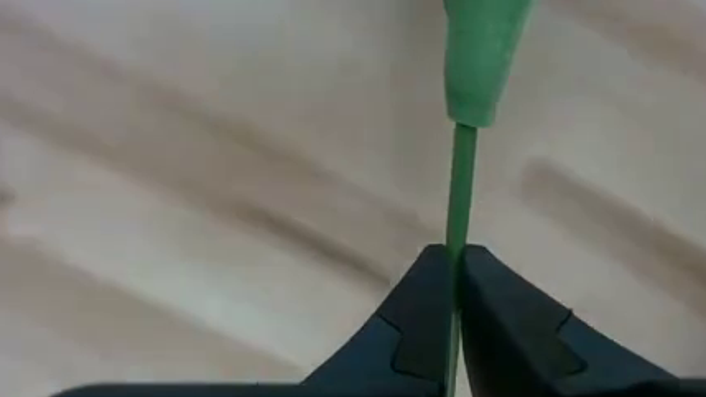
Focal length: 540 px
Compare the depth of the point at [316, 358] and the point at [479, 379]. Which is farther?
the point at [316, 358]

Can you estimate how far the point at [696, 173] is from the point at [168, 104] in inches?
4.8 inches

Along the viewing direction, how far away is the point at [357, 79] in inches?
4.6 inches

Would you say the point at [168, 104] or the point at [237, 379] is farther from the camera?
the point at [237, 379]

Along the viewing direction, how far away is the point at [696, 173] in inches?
4.4 inches

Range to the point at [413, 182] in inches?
4.9 inches

